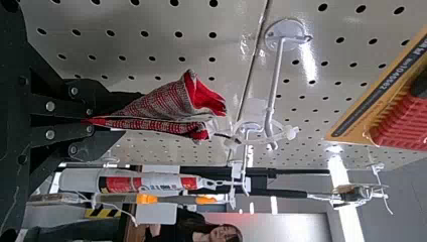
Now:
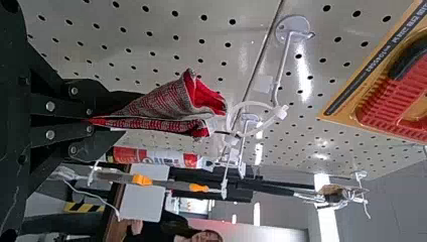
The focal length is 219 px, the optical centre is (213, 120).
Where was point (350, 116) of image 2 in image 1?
[364, 134]
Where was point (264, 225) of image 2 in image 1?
[282, 212]
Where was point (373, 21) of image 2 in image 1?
[381, 14]
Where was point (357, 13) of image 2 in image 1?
[361, 8]
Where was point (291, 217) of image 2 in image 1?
[308, 202]
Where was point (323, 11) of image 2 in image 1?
[319, 11]
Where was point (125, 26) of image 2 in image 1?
[93, 54]
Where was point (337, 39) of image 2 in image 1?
[340, 40]
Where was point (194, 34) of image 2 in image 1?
[172, 53]
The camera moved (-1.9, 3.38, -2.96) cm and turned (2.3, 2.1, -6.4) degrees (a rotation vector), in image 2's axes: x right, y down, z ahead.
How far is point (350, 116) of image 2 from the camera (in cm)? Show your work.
In image 1: (364, 134)
Lens distortion: small
With the camera's turn undone = (364, 134) rotated by (-2.3, -2.1, 6.4) degrees = (350, 158)
Disparity in y = 158 - 116 = 42 px
Pixels from centre = 158 - 120 = 38 px
Depth = (focal length · move down - pixels from centre · move ahead) / disparity = (219 · 3.38 - 38 · (-2.96)) / 42 = (740.22 - (-112.48)) / 42 = 852.7 / 42 = 20.3 cm
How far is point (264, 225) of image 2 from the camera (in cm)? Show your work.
In image 1: (282, 212)
Lens distortion: small
With the camera's turn undone = (282, 212) rotated by (-2.3, -2.1, 6.4) degrees = (263, 228)
Disparity in y = 228 - 225 = 3 px, too small to triangulate
Estimated depth ≈ 256.3 cm
